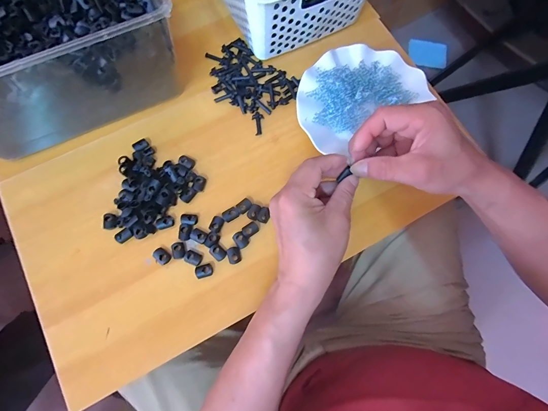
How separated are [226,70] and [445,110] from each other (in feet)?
0.990

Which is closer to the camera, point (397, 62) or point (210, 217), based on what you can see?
point (210, 217)

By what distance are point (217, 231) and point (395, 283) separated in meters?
0.260

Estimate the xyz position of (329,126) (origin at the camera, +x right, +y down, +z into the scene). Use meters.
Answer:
(0.075, -0.108, 0.400)

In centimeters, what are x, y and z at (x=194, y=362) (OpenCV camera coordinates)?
(-10.3, 20.3, 38.0)

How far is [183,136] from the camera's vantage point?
407mm

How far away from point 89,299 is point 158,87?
0.284 metres

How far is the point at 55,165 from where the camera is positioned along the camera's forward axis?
0.389 metres

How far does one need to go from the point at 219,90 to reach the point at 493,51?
1.189m

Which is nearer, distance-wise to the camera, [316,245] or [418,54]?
[316,245]

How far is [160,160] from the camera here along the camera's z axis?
0.394 meters

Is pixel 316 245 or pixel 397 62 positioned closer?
pixel 316 245

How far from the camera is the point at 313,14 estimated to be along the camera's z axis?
0.386 m

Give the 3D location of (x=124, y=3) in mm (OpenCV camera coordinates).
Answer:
(-193, -259, 377)

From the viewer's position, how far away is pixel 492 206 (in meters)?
0.280

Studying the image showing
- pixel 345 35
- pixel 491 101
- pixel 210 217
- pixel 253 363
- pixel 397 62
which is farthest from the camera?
pixel 491 101

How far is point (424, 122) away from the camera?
25.3 centimetres

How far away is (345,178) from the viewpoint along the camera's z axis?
30.0cm

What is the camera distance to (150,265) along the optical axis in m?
0.363

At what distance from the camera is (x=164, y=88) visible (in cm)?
40.6

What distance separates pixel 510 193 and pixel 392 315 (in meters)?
0.215

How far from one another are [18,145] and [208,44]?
0.289 m

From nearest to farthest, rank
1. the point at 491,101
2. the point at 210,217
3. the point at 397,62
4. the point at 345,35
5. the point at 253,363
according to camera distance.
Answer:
the point at 253,363
the point at 210,217
the point at 397,62
the point at 345,35
the point at 491,101
